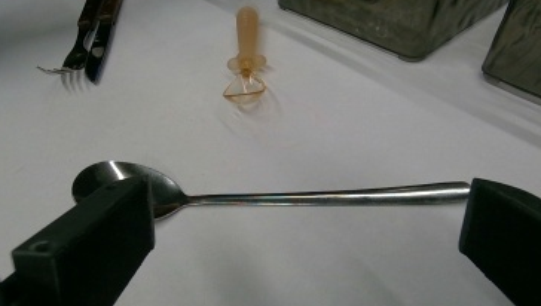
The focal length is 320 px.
The scene depth at point column 57, row 28 is 34 cm.
The 3D distance between point column 115, row 85 and the metal spoon near column 286, row 198 comes to 17 cm.
The distance of point column 449, row 20 from point column 459, row 181 is about 12 cm.
From the lens, point column 449, row 20 is about 21 cm away.
The 3D distance between point column 402, row 77 and point column 57, row 28 comes to 34 cm.
Ranking point column 409, row 40 and point column 459, row 181 by depth, the farther comes out as point column 409, row 40.
The camera is separated from the metal spoon near column 286, row 198 by 16 cm.
